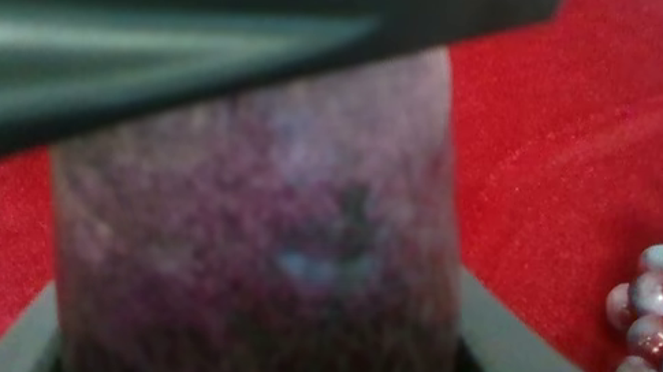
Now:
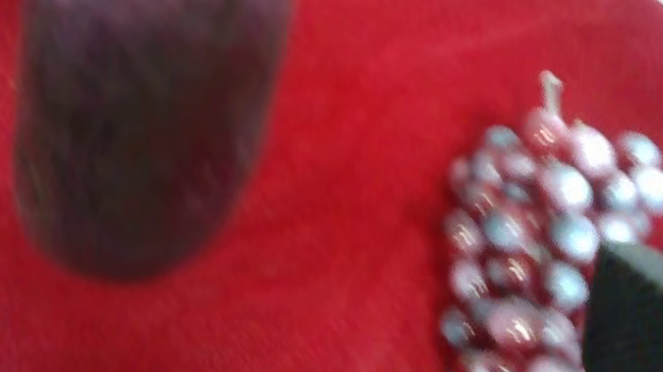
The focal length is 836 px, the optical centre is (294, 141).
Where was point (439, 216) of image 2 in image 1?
[600, 355]
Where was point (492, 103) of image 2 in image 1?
[639, 210]
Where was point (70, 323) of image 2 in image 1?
out of view
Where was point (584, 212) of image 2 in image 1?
out of view
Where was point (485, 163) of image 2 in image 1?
[653, 293]
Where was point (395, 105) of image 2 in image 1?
[525, 224]
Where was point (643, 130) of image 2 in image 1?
out of view
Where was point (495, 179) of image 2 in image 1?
out of view
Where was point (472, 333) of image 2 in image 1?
out of view
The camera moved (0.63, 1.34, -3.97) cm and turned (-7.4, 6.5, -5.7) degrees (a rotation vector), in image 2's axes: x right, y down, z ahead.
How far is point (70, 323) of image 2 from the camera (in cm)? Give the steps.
Match in image 1: out of view, so can't triangulate
Depth by eye ~ 35.2 cm
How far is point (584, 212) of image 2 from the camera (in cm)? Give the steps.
Match in image 1: out of view, so can't triangulate
Depth by eye ~ 33.1 cm
